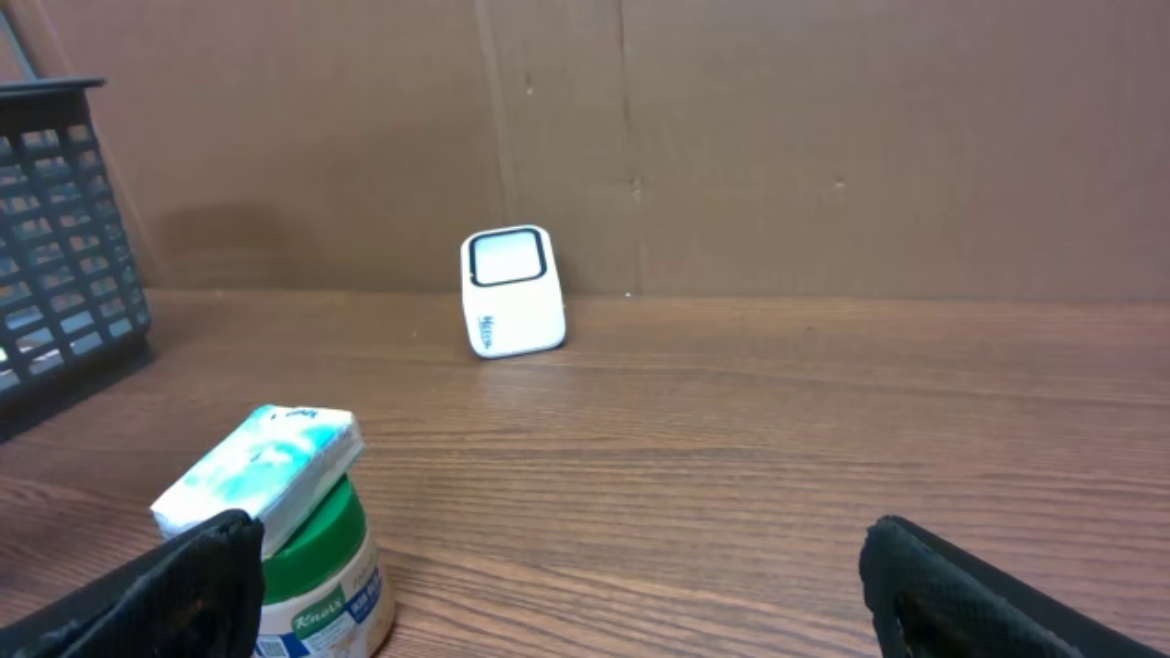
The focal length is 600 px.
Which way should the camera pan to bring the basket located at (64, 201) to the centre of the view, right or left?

left

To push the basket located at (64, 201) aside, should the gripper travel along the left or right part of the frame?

left

